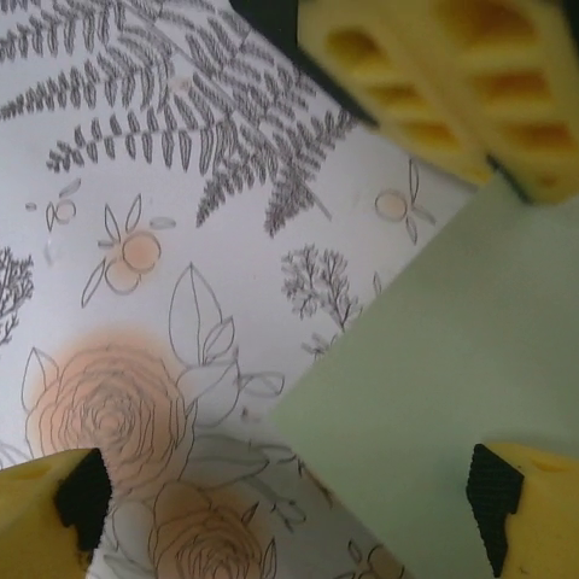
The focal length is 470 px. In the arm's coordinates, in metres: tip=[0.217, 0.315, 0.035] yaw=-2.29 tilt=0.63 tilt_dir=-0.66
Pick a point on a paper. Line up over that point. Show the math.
Paper: at (498, 350)
Spot straight below the gripper: (293, 452)
Offset right in the image ≈ 0.051 m
Offset up in the image ≈ 0.024 m
Image right, in the arm's axes = (cos(yaw), sin(yaw)) = (cos(-2.29), sin(-2.29)) = (-0.659, -0.752)
Image up, in the arm's axes = (-sin(yaw), cos(yaw)) = (0.752, -0.659)
Move = offset right × image right + offset up × image up = 0.051 × (-0.659, -0.752) + 0.024 × (0.752, -0.659) = (-0.016, -0.054) m
Target = tip + move = (0.217, 0.315) + (-0.016, -0.054) = (0.201, 0.261) m
Length of the move = √((-0.016)² + (-0.054)²) = 0.056 m
Lined up to begin with (within 0.02 m)? 0.056 ≥ 0.02, so no
